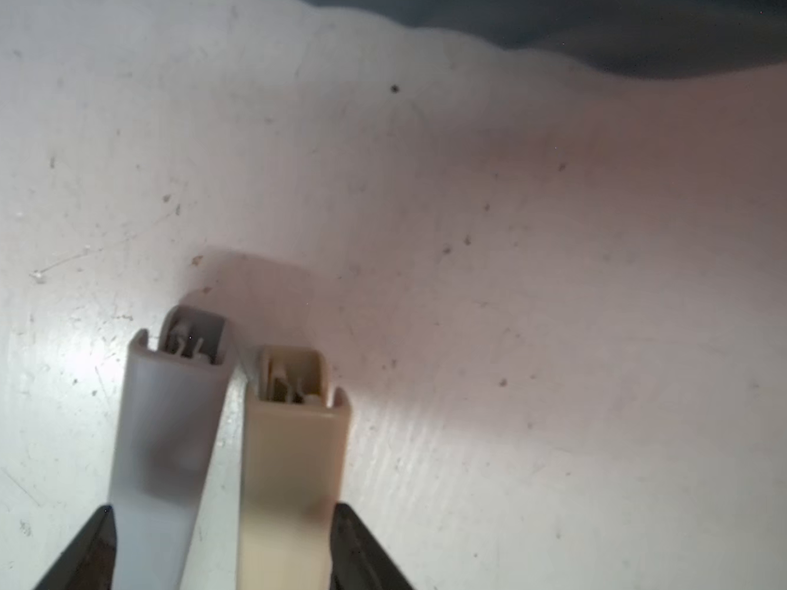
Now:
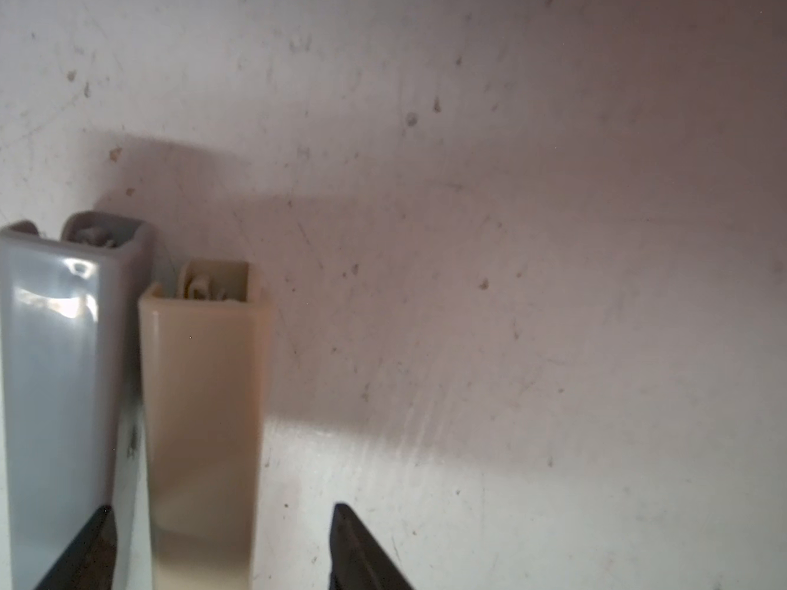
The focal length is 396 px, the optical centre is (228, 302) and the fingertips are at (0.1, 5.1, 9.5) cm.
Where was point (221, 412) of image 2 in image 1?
[293, 491]
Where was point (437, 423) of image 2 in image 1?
[459, 494]
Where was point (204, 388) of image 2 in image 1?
[281, 471]
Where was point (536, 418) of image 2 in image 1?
[546, 495]
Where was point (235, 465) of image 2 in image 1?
[299, 534]
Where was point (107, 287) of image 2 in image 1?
[214, 391]
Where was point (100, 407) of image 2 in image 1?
[192, 479]
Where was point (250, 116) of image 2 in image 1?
[312, 238]
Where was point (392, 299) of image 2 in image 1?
[424, 389]
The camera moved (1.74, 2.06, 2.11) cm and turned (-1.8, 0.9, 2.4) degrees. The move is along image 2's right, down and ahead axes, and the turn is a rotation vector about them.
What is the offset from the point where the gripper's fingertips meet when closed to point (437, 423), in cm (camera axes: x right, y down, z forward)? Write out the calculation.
Same point in image 1: (459, 494)
Lens distortion: small, but non-square pixels can throw off triangulation
Depth by eye ≈ 11.9 cm
Right of the camera ≈ 6.3 cm
Down from the camera ≈ 3.4 cm
Offset = (right, down, depth) − fingertips = (6.3, 3.4, 11.9) − (0.1, 5.1, 9.5) = (6.2, -1.7, 2.4) cm
Between the fingers? no
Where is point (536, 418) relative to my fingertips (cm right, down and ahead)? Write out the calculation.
Same point in image 1: (546, 495)
Lens distortion: small, but non-square pixels can throw off triangulation
Depth by eye ≈ 11.6 cm
Right of the camera ≈ 9.1 cm
Down from the camera ≈ 3.2 cm
Offset = (right, down, depth) − fingertips = (9.1, 3.2, 11.6) − (0.1, 5.1, 9.5) = (9.0, -1.9, 2.1) cm
Between the fingers? no
